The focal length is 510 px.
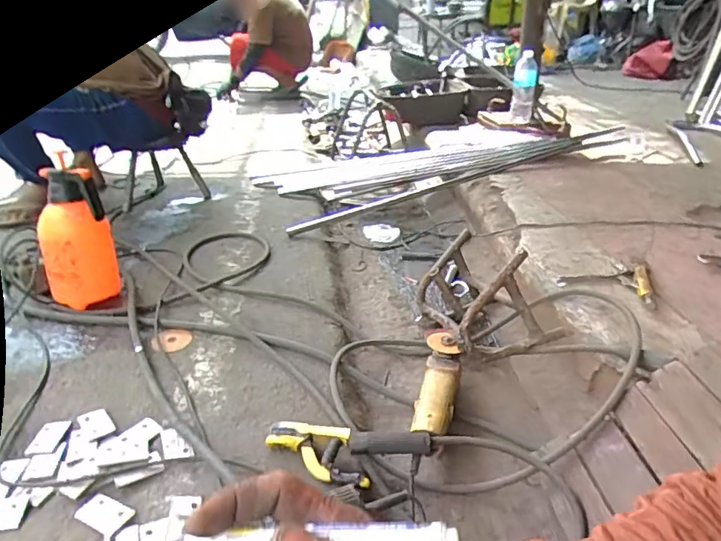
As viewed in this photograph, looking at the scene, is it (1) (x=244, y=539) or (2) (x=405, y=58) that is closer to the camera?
(1) (x=244, y=539)

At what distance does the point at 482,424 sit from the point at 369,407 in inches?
7.99

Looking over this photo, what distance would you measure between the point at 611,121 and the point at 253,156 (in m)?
1.594

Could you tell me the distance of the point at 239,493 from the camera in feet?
0.760

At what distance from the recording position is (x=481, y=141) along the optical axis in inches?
75.43

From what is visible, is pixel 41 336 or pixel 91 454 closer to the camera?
pixel 91 454

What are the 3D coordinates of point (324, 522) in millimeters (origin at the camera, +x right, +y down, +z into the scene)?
(-16, 115, 232)

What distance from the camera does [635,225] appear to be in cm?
133.6

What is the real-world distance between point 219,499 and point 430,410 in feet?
2.100

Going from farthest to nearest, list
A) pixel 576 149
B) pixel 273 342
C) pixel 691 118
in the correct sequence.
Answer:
pixel 691 118 → pixel 576 149 → pixel 273 342

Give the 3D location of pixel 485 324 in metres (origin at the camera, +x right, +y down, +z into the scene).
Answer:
(0.288, 0.126, 1.173)

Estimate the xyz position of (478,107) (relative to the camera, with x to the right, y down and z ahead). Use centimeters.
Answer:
(51.5, -71.2, 221.4)

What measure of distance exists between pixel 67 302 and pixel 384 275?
754mm

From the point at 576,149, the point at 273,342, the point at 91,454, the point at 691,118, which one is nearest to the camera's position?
the point at 91,454

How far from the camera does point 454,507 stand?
2.488ft

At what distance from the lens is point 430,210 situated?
1733mm

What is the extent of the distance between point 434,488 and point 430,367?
22.7cm

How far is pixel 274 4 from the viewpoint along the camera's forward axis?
2123 mm

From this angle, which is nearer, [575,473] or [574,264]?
[575,473]

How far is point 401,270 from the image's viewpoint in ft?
4.626

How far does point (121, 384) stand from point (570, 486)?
747 millimetres

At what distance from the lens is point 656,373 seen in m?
0.765

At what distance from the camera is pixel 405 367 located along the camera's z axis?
3.455 feet
